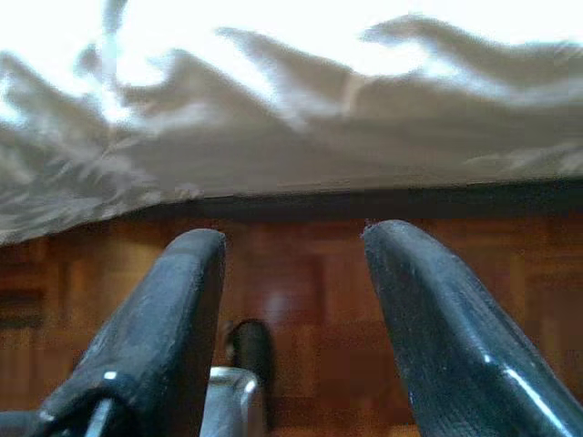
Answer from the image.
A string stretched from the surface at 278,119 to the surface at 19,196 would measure two hundred eighty-four millimetres.
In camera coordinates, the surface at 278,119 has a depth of two hundred eighty-two millimetres.
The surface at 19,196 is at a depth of three hundred sixty-nine millimetres.
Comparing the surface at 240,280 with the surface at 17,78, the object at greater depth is the surface at 240,280.
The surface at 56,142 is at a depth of three hundred three millimetres.
